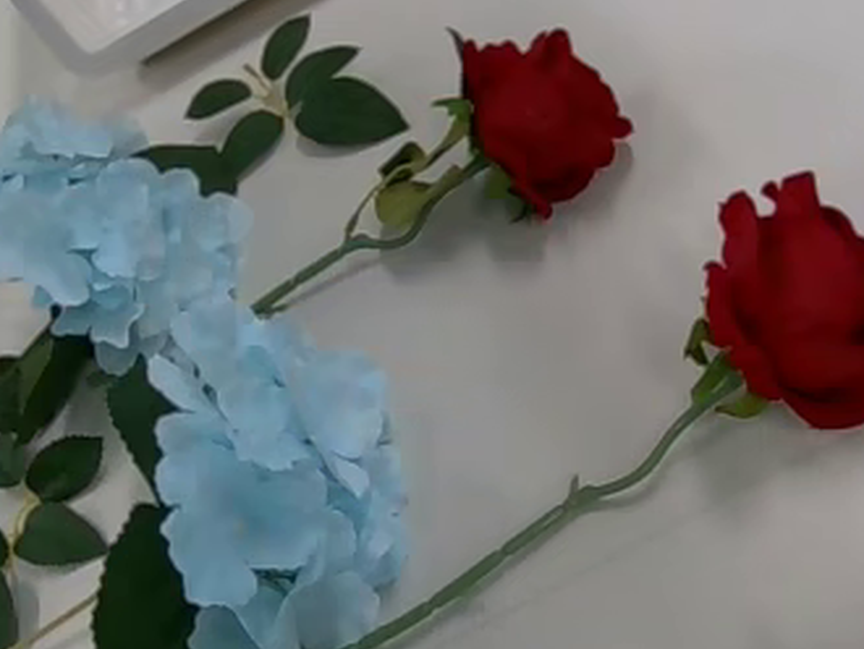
Operator: I'm curious how wide the red flower located at (x=551, y=124) is. Use a full sentence.
Robot: The red flower located at (x=551, y=124) is roughly 80 mm across.
Operator: Camera-wise, the blue flower located at (x=284, y=490) or the red flower located at (x=551, y=124), which is closer? Use a full sentence.
Robot: Looking at the blue flower located at (x=284, y=490) and the red flower located at (x=551, y=124), what sits nearer the lens is the blue flower.
